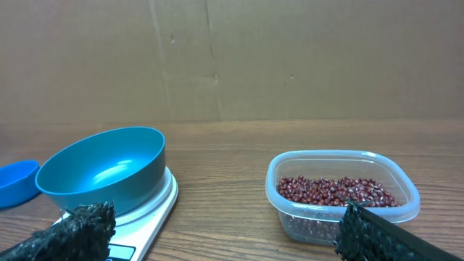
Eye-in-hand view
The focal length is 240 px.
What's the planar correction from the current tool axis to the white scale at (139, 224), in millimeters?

left: 121 millimeters and down: 173 millimeters

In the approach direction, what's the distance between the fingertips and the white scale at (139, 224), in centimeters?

15.8 centimeters

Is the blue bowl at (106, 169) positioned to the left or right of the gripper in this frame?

left

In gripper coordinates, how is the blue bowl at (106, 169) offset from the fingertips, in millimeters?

left: 209 millimeters, down: 154 millimeters and forward: 257 millimeters

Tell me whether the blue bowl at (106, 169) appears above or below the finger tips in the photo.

above

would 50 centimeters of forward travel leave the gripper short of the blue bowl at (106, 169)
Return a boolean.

false

